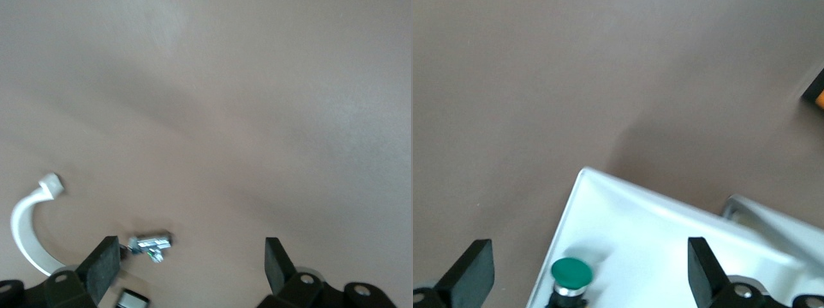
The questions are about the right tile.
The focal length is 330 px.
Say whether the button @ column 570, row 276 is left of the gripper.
Yes
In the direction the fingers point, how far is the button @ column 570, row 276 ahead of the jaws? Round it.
11 centimetres
